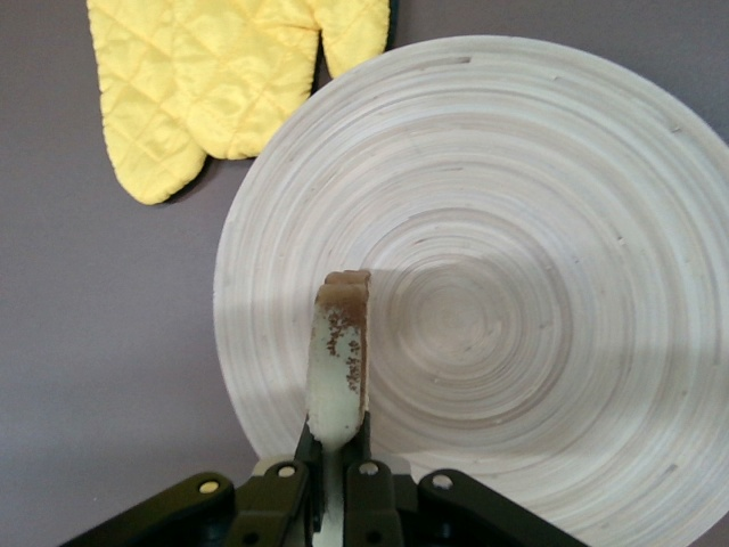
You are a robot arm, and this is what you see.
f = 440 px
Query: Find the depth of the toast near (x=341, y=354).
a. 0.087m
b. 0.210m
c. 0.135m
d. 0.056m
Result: c.
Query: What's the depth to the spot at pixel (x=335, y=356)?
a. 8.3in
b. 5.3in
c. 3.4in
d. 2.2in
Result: b.
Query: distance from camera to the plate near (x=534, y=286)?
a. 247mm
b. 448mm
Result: a.
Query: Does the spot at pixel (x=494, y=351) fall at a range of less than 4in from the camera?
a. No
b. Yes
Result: a.
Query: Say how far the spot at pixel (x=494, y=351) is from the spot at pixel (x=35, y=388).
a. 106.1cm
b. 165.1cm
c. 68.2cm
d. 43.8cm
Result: d.
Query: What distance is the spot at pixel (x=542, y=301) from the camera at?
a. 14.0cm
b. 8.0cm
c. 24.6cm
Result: c.
